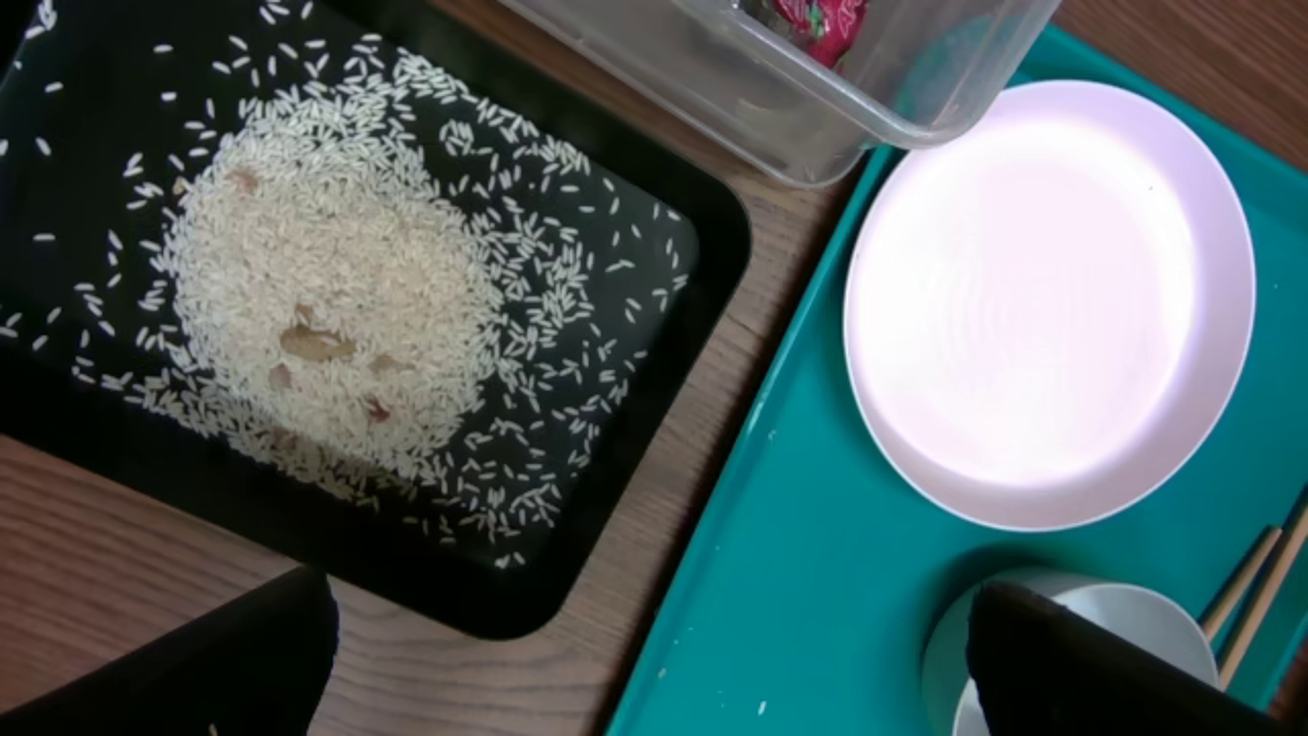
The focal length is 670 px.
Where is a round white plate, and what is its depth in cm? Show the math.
Position in the image: (1051, 285)
Edge pixels: (871, 426), (1232, 191)
Size in the image = √((1232 - 871)² + (426 - 191)²) = 431 px
Actual size ≈ 18.4 cm
Distance from the camera = focal length · actual size / size in the image = 670 · 18.4 / 431 = 28.6 cm
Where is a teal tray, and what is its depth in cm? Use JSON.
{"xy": [828, 563], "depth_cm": 29.8}
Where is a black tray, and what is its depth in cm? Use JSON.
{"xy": [66, 191], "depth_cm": 23.8}
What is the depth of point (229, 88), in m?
0.241
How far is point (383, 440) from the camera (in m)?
0.264
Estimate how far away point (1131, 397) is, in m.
0.301
